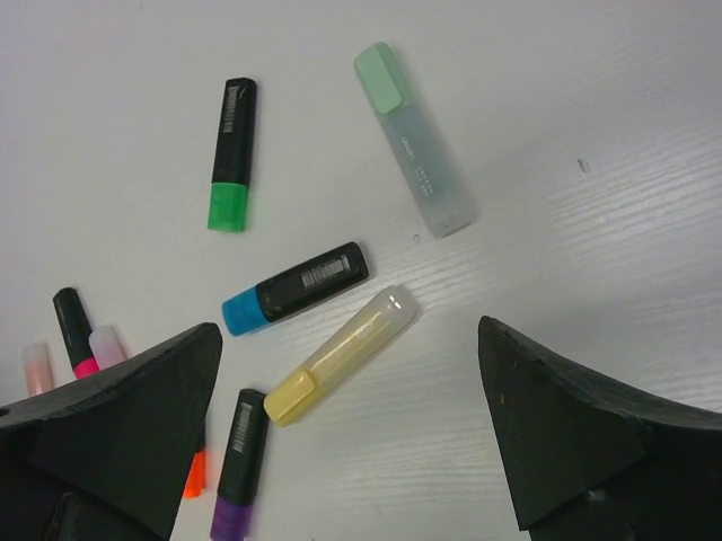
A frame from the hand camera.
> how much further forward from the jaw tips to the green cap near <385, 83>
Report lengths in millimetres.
158 mm.
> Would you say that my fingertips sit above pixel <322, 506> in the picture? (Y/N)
Y.
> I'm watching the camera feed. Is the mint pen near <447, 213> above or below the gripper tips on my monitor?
Above.
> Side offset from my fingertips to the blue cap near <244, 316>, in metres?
Left: 0.072 m.
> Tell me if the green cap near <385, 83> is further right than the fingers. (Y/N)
Y.
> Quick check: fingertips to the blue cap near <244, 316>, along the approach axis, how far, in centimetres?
8.4 cm.
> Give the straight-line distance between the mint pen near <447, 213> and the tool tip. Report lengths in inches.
4.5 in.
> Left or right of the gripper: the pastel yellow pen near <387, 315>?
Right.
